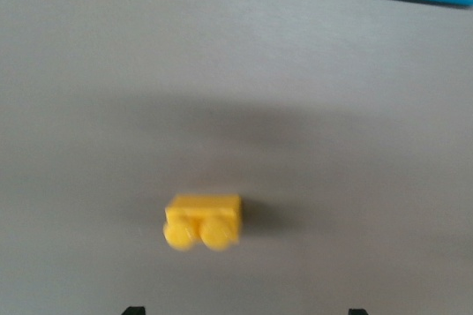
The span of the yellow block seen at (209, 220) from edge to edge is 6.5 cm.
